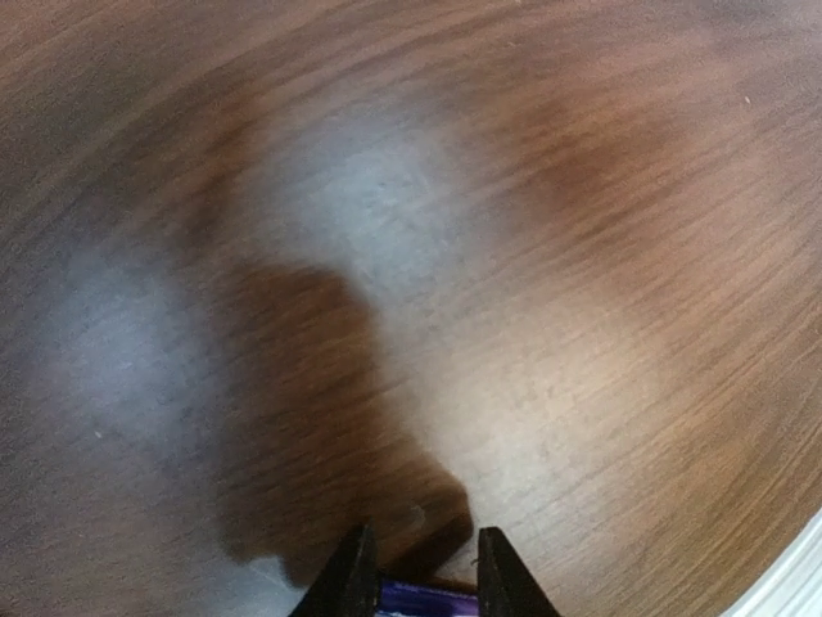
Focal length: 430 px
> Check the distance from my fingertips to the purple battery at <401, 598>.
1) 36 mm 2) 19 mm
2)
